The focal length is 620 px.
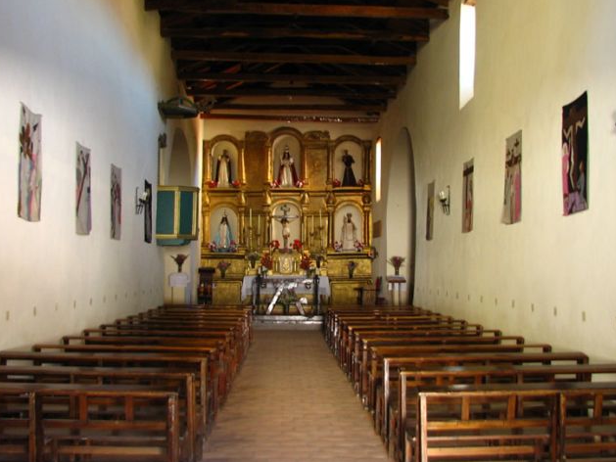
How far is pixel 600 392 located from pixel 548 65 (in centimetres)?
431

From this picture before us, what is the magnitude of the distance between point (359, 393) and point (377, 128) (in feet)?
45.6

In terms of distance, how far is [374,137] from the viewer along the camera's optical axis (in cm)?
1997

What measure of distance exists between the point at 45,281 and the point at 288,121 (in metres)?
14.0

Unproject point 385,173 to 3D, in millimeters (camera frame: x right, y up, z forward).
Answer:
(2186, 1620, 17645)

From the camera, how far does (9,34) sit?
5690 millimetres

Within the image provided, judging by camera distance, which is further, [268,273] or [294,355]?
[268,273]

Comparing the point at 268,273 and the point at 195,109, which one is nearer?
the point at 195,109

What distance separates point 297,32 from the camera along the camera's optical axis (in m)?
12.9

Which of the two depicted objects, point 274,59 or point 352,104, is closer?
point 274,59

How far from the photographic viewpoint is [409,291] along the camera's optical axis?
16.5m

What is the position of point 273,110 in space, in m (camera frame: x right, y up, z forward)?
(-1.06, 3.71, 19.07)

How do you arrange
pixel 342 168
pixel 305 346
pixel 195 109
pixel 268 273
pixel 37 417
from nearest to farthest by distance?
pixel 37 417 < pixel 305 346 < pixel 195 109 < pixel 268 273 < pixel 342 168

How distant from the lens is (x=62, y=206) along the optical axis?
23.3 ft

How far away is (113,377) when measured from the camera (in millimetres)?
4487

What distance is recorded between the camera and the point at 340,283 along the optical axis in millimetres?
18604

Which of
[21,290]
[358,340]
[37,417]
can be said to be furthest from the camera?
[358,340]

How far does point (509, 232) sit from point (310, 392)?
3282 mm

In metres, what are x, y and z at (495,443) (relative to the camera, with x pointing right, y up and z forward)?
(1.41, -1.61, 4.70)

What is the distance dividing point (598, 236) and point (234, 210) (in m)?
14.7

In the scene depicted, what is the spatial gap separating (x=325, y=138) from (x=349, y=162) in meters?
1.09

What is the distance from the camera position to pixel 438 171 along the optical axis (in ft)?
39.6

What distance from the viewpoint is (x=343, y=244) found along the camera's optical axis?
19461mm
